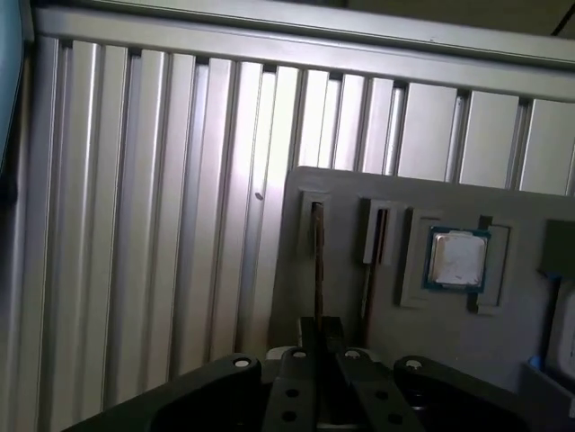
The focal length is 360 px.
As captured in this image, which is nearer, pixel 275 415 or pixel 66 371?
pixel 275 415

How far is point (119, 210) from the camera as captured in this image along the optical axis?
0.696 ft

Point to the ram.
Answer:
(317,256)

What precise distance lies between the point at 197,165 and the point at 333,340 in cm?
13.2

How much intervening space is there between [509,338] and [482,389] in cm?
15.6

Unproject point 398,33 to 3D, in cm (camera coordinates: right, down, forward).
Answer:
(6.5, -11.0, 20.8)

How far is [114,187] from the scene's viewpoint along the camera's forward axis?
0.211m

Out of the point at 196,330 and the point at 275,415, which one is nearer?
the point at 275,415

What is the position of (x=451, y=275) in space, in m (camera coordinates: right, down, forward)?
(0.094, 0.032, 0.204)

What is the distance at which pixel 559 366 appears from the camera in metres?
0.206

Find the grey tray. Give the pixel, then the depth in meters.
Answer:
(503, 341), 0.220 meters

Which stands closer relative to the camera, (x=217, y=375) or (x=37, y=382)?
(x=217, y=375)

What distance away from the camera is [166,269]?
21.6 centimetres

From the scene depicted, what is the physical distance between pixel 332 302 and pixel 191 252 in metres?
0.091

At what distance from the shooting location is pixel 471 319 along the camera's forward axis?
0.714 ft

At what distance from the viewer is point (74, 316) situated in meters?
0.217

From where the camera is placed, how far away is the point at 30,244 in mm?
212

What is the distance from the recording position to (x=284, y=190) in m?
0.214

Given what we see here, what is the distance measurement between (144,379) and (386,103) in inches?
8.93

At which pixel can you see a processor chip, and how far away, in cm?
(455, 259), 20.3 cm
